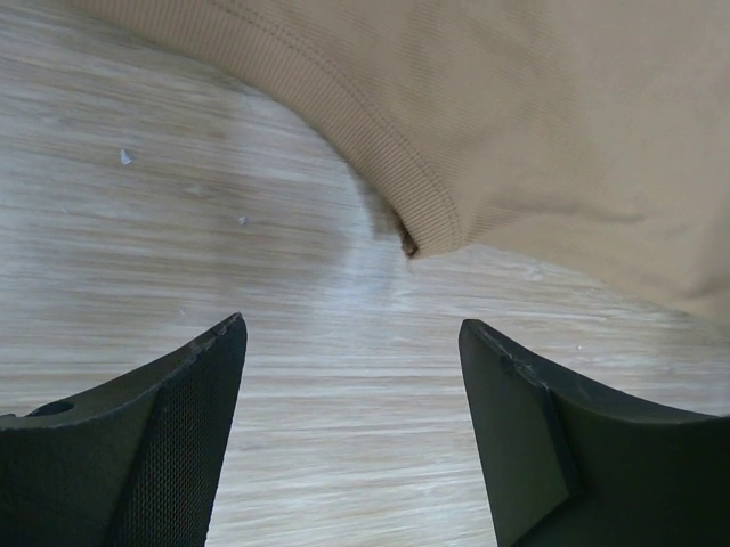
Of pixel x=14, y=268 and pixel x=342, y=505, the more distant from the viewpoint is pixel x=342, y=505.
Pixel x=589, y=129 is at a depth of 22.1 centimeters.
The distance from the camera to pixel x=402, y=309 is 21.3 centimeters.
Looking at pixel x=105, y=220 and pixel x=622, y=467, what sits nearer the lens is pixel x=622, y=467.
Pixel x=54, y=384 lies at roughly 16.6 centimeters from the camera.
A string stretched from pixel x=54, y=384 to pixel x=589, y=129 would measure 26.0 centimeters.
